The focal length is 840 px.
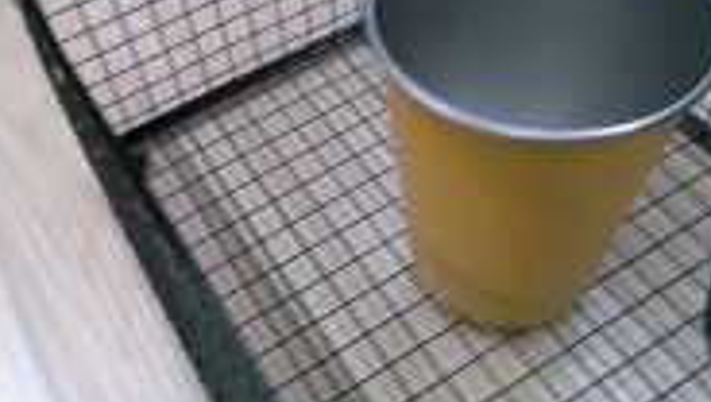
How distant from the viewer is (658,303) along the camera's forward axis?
300mm

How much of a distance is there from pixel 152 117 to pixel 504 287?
17.5 cm

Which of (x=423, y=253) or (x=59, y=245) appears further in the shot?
(x=59, y=245)

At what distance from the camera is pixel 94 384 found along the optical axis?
0.288 meters

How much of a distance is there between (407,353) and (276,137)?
4.18 inches

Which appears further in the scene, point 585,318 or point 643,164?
point 585,318

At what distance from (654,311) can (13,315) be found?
0.223m

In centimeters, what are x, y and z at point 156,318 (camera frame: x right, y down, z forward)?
(-7.2, 4.3, 30.3)

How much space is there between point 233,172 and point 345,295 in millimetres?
71

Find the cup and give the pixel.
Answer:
(535, 121)

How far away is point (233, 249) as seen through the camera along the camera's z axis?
1.037ft

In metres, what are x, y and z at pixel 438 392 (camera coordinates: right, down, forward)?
(0.025, 0.060, 0.283)

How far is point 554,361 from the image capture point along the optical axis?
289 millimetres

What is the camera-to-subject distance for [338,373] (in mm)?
288

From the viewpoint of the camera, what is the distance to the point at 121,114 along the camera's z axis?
1.182 feet

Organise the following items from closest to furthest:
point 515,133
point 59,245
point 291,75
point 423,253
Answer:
point 515,133, point 423,253, point 59,245, point 291,75

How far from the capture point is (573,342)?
0.960 ft

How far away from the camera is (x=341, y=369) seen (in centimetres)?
28.8
